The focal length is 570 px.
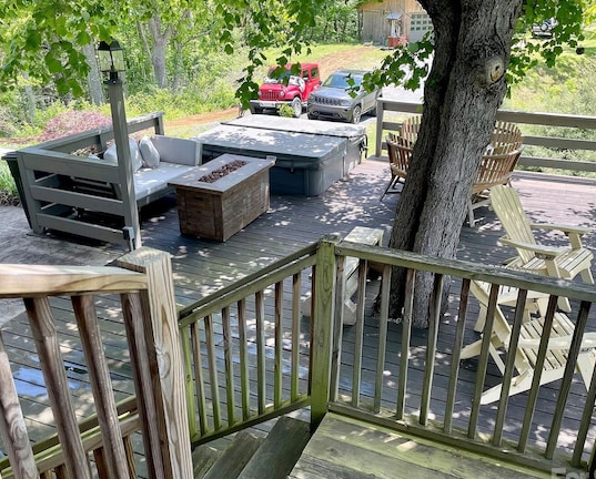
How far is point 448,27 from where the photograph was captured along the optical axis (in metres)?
3.70

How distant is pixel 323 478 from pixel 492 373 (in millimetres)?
1895

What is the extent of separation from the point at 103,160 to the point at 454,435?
529 centimetres

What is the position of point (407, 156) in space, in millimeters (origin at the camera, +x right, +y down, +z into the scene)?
(1270, -955, 6527)

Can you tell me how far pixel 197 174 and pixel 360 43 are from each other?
2404 cm

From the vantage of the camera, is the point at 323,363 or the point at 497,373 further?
the point at 497,373

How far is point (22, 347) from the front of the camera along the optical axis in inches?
167

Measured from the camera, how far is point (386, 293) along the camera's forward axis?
8.09 ft

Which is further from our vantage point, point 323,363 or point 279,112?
point 279,112

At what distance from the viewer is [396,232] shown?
4.30 meters

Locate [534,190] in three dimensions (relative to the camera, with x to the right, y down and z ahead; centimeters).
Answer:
(317, -66, 754)

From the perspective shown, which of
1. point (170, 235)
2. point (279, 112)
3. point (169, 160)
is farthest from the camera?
point (279, 112)

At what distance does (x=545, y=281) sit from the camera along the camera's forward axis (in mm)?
2108

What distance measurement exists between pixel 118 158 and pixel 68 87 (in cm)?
208

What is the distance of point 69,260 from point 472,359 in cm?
407

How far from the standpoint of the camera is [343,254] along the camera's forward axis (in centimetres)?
246

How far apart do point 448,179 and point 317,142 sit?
3799 mm

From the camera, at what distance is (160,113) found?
26.3ft

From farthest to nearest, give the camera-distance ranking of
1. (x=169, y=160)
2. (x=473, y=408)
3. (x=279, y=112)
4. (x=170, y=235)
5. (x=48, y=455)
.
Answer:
(x=279, y=112) → (x=169, y=160) → (x=170, y=235) → (x=473, y=408) → (x=48, y=455)

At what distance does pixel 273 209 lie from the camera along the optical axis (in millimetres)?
6831

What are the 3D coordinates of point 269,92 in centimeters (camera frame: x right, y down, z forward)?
(-74, -380, 1472)

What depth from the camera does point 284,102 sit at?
48.1ft

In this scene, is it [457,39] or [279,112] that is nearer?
[457,39]
